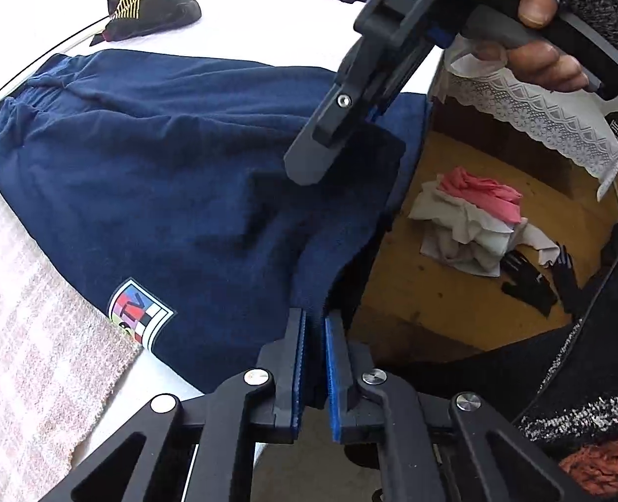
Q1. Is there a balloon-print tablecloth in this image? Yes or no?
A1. No

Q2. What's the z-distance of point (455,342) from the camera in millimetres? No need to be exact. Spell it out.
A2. Five hundred twenty millimetres

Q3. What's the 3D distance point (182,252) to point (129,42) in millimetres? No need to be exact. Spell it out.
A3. Four hundred sixty-four millimetres

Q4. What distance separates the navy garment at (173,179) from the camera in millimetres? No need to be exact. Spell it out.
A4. One hundred fifty-eight millimetres

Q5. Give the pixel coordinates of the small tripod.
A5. Not found

